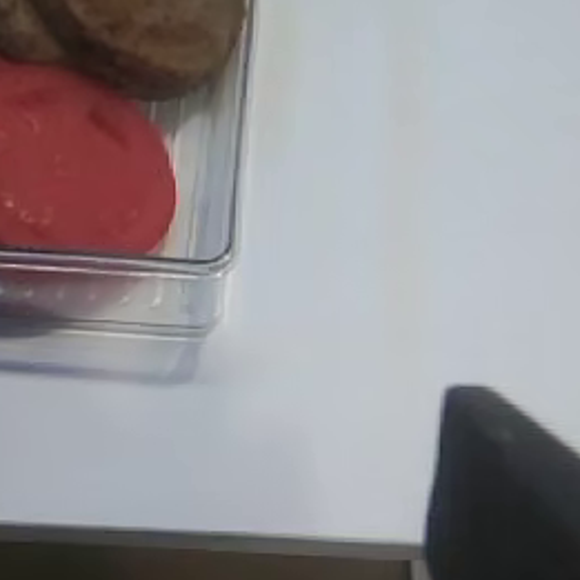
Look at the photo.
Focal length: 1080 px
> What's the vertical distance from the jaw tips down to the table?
8.3 inches.
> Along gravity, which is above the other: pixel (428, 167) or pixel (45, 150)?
Pixel (45, 150).
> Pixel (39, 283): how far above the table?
0.9 inches.
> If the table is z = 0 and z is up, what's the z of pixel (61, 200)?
1.2 inches.
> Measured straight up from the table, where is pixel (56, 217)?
1.2 inches.
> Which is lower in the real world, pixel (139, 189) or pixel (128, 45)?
Pixel (139, 189).
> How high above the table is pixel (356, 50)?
0.0 inches.
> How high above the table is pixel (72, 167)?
1.1 inches.
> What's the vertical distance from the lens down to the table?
12.9 inches.
